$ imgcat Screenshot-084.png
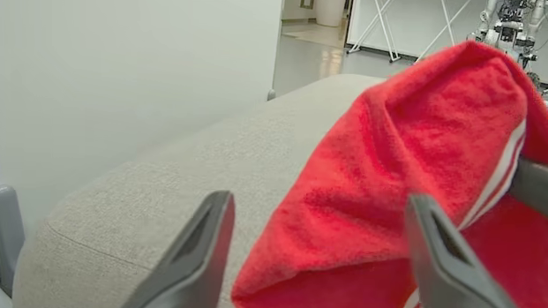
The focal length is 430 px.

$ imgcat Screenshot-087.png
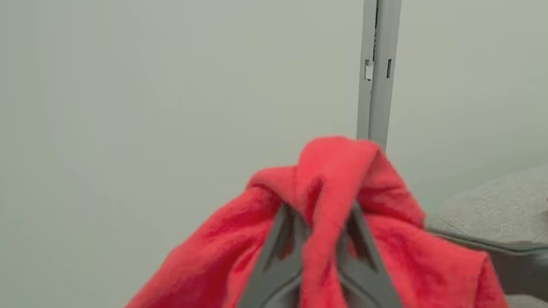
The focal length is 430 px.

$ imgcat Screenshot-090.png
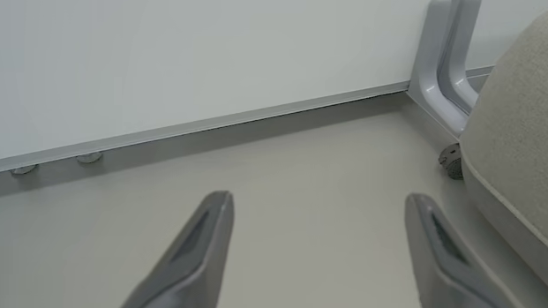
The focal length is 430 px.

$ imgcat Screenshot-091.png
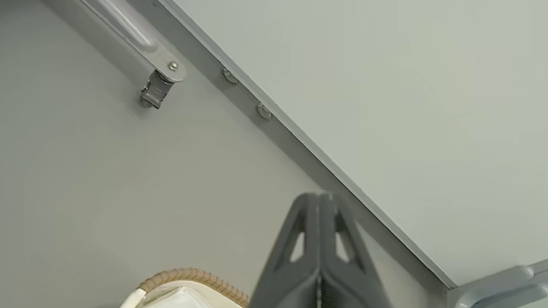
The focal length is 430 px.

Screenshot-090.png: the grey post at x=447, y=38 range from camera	75 cm
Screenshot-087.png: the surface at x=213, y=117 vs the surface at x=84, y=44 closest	the surface at x=84, y=44
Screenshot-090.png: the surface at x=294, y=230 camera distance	61 cm
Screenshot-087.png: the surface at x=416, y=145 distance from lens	89 cm
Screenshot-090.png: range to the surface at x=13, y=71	53 cm
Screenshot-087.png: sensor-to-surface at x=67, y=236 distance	61 cm
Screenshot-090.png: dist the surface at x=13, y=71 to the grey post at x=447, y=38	65 cm
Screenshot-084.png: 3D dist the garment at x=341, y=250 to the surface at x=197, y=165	44 cm
